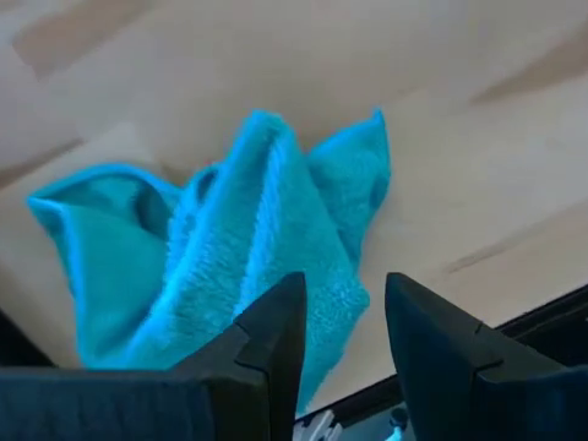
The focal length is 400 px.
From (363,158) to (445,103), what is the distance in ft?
0.153

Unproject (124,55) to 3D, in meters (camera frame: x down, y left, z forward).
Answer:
(-0.067, 0.068, 0.164)

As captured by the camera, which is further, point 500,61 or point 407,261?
point 407,261

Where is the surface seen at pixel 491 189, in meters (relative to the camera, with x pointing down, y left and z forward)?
(-0.015, -0.097, 0.190)

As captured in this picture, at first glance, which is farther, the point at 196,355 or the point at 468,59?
the point at 468,59

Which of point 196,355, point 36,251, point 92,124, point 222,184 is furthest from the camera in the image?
point 36,251

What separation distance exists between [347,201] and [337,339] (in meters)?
0.058

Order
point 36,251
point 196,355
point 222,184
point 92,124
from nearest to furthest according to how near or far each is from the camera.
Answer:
point 196,355 → point 222,184 → point 92,124 → point 36,251

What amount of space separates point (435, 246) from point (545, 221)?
0.058 meters

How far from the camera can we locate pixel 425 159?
0.602 feet

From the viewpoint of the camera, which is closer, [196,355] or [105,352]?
[196,355]

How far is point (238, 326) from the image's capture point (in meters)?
0.074

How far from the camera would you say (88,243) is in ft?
0.546

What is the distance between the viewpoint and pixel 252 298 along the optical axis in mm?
152

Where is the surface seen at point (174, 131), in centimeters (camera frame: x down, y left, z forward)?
(-3.9, 5.2, 17.6)

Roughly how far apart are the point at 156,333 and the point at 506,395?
0.144 meters

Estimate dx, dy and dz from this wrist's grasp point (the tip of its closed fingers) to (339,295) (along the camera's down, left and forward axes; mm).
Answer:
(10, -3, 50)

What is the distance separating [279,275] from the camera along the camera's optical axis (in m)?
0.152

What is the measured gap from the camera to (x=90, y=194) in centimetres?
17.9

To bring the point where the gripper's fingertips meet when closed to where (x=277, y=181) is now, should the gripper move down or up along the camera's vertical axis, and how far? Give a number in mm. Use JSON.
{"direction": "up", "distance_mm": 35}

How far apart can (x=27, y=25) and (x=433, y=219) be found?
0.192 m

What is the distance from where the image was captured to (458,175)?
0.612ft

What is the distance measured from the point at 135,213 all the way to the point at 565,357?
25.4 centimetres

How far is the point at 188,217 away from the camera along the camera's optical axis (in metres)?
0.158

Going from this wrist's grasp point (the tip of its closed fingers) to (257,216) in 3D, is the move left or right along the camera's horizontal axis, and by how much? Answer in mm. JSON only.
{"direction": "left", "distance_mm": 29}

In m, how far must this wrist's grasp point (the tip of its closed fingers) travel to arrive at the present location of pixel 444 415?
0.044

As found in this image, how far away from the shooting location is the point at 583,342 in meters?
0.224
